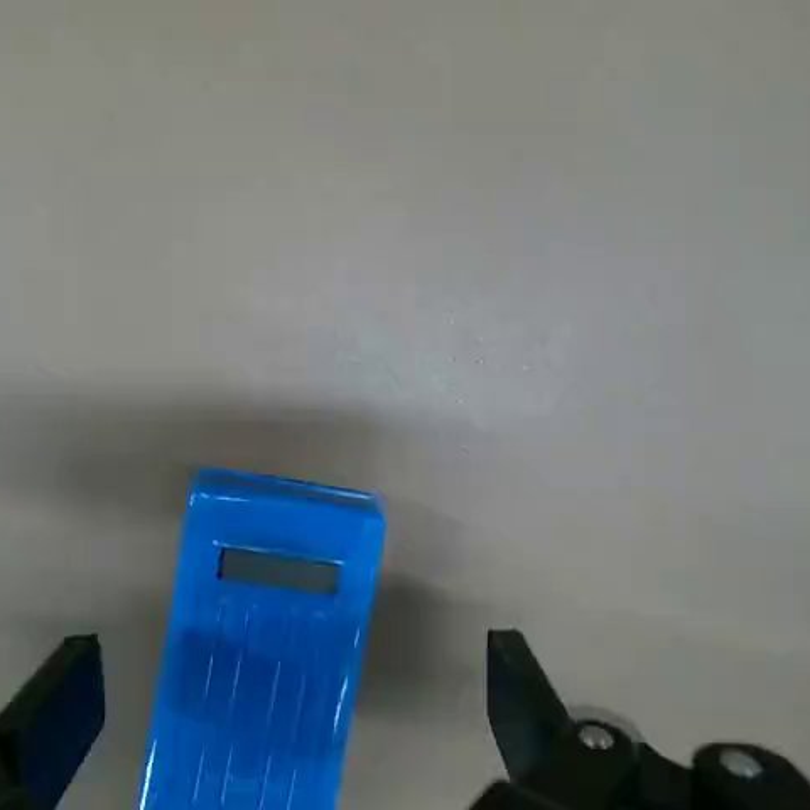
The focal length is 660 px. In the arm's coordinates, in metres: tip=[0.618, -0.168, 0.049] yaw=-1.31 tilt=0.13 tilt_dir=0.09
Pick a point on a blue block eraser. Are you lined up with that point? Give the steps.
Blue block eraser: at (267, 635)
Going straight down, the gripper lands at: (302, 621)
Error right in the picture ≈ -0.009 m
Error up in the picture ≈ -0.004 m
Picture right, in the arm's axes = (cos(yaw), sin(yaw)) = (cos(-1.31), sin(-1.31)) = (0.258, -0.966)
Picture up, in the arm's axes = (-sin(yaw), cos(yaw)) = (0.966, 0.258)
Move = error right × picture right + error up × picture up = -0.009 × (0.258, -0.966) + (-0.004) × (0.966, 0.258) = (-0.006, 0.008) m
Goal = tip + move = (0.618, -0.168) + (-0.006, 0.008) = (0.612, -0.160) m
Distance to move = √((-0.006)² + 0.008²) = 0.010 m
Lined up (within 0.02 m)? 0.010 < 0.02, so yes
